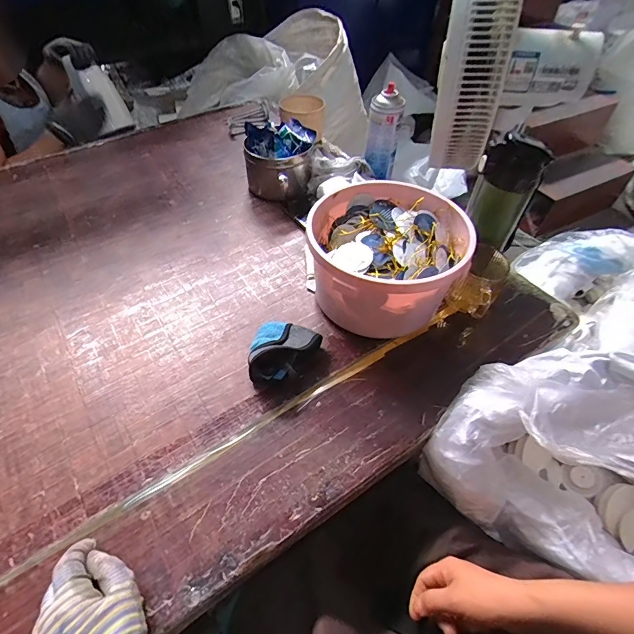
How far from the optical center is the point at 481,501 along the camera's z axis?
18.45 inches

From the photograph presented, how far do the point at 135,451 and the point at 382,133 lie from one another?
2.270 feet

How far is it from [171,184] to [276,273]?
1.222 feet

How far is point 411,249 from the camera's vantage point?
1.756ft

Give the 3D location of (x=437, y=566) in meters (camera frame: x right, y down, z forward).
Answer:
(0.139, 0.288, 0.449)

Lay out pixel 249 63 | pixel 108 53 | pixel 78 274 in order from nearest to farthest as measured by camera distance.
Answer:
pixel 78 274 < pixel 249 63 < pixel 108 53

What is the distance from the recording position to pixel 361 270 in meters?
0.53

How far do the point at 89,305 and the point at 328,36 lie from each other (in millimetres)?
1219

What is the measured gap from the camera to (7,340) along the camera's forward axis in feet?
1.87

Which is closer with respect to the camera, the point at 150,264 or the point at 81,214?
the point at 150,264

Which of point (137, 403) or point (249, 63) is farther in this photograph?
point (249, 63)

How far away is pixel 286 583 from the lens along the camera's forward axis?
473 mm

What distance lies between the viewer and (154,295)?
0.63 metres

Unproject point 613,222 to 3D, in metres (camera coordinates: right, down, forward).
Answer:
(1.552, -0.494, 2.038)

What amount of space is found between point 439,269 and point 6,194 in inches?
34.16

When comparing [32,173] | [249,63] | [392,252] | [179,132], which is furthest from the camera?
[249,63]

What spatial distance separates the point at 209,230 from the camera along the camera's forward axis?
0.74 m

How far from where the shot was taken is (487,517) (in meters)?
0.49

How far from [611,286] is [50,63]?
1799 mm

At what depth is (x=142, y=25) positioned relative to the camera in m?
1.58

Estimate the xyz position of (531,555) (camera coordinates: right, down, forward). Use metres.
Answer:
(0.277, 0.308, 0.501)

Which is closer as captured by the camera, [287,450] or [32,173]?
[287,450]

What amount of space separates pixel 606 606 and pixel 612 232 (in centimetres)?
108.1
